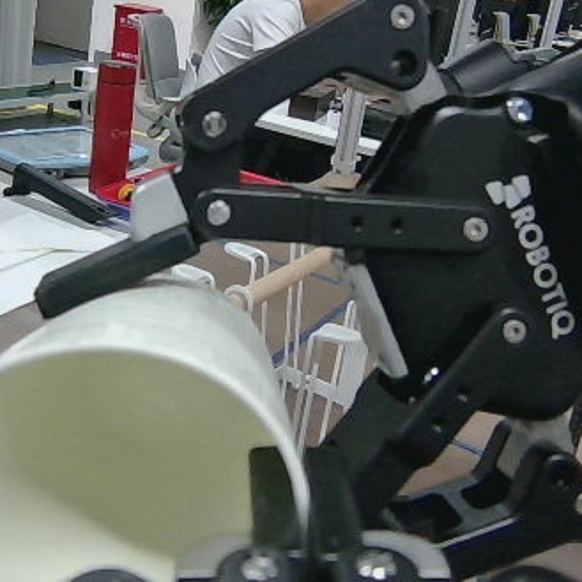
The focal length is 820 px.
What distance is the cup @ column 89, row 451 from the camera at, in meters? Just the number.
0.204
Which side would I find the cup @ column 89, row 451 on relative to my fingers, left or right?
left
